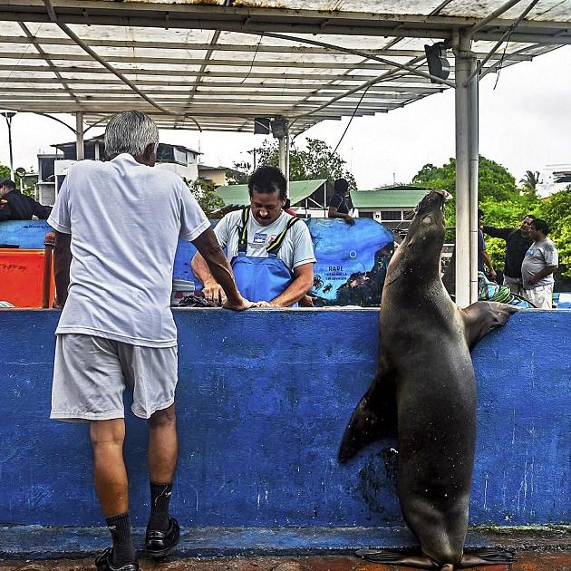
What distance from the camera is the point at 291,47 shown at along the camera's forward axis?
9227mm

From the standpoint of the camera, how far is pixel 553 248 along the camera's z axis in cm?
1064

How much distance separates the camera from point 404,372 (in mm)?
3539

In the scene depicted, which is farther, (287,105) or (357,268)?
(287,105)

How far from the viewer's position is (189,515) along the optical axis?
3.74 meters

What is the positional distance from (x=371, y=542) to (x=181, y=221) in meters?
1.86

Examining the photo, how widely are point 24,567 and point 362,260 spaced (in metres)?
5.42

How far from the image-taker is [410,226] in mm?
3631

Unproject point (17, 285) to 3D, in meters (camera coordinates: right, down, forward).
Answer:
(-2.37, 0.00, 6.42)

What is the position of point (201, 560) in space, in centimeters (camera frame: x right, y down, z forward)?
(-40, 133, 350)

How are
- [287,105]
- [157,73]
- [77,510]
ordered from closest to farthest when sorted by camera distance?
[77,510] < [157,73] < [287,105]

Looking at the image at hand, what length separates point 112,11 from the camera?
24.3ft

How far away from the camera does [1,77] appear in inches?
453

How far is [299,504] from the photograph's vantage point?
3779mm

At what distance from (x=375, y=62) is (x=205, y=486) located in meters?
7.95

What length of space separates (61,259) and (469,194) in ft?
18.7

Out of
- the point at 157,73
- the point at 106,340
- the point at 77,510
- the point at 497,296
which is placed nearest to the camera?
the point at 106,340

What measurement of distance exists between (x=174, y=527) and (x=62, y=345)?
3.60ft

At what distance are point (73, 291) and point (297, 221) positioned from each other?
165 centimetres

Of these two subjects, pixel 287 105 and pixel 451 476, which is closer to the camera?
pixel 451 476

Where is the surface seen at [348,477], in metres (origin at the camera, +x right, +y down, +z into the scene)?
(0.33, 1.00, 3.78)

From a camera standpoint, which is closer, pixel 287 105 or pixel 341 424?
pixel 341 424

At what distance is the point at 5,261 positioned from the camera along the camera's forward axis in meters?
6.39
